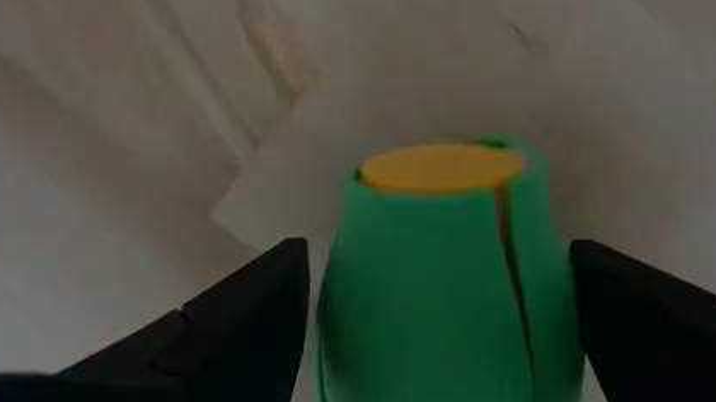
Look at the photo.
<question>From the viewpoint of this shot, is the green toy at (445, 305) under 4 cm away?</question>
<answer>No</answer>
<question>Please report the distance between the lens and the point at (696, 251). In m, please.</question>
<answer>Roughly 0.119 m</answer>
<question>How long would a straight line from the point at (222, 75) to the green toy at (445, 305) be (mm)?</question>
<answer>Roughly 69 mm</answer>
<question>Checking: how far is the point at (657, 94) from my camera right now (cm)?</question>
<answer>Roughly 11.2 cm</answer>
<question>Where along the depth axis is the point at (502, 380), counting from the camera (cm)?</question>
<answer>Roughly 9.0 cm</answer>
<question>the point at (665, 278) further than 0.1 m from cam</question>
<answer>No</answer>
